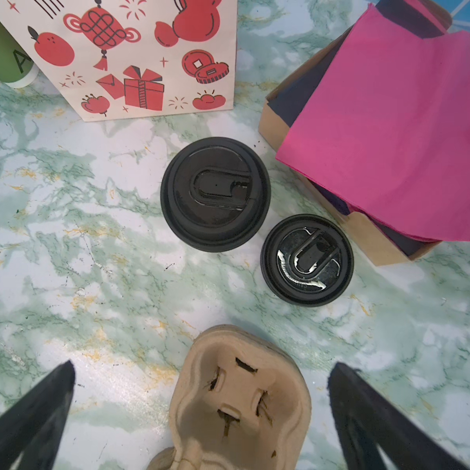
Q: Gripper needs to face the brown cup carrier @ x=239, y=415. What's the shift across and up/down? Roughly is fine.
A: 38 millimetres right / 167 millimetres down
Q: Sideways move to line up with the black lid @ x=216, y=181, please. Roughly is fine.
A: 15 millimetres right
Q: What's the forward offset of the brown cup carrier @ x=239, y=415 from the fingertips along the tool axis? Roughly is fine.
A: 82 millimetres
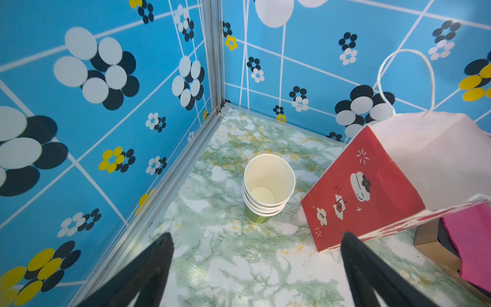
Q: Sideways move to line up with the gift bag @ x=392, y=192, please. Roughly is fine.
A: 162 millimetres right
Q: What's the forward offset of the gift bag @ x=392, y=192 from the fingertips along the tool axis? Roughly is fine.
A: 92 millimetres
